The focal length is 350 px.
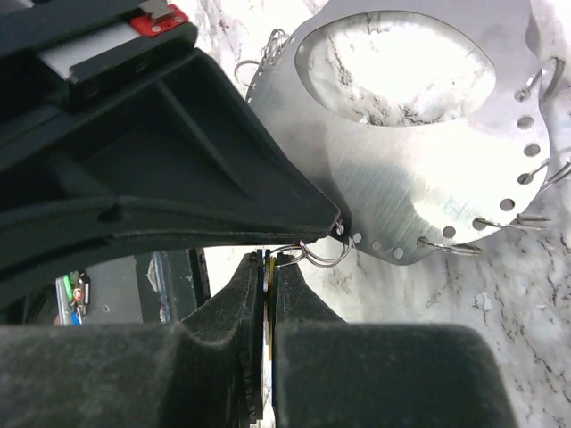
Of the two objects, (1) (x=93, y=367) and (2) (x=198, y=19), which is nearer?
(1) (x=93, y=367)

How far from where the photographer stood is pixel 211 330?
0.07 m

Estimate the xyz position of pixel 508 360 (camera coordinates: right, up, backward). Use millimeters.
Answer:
(89, -58, -140)

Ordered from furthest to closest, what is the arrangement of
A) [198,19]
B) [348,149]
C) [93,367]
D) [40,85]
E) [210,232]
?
[198,19]
[348,149]
[210,232]
[40,85]
[93,367]

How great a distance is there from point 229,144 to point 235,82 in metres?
0.15

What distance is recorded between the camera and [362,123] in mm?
167

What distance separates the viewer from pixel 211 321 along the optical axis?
0.08 meters

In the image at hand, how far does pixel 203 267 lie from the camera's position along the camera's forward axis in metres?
0.32

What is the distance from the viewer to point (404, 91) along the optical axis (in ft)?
0.54

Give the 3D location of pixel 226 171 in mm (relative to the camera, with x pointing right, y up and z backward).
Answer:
(-21, 15, -118)

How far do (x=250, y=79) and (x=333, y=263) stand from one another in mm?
141

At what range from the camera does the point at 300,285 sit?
0.10 meters

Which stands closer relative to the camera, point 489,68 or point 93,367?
point 93,367

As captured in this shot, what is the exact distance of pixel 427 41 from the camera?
0.508 ft

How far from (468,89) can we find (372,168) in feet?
0.17

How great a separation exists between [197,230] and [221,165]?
2.3 cm

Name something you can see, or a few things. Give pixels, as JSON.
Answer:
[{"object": "keyring", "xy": [452, 248]}]

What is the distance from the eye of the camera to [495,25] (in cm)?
13.6
